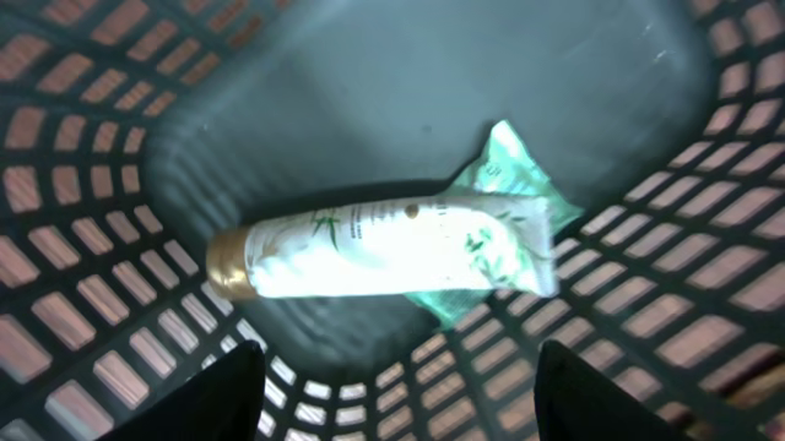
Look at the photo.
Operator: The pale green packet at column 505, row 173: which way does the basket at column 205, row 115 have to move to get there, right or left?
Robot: right
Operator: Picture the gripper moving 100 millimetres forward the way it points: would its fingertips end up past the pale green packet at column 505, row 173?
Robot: no
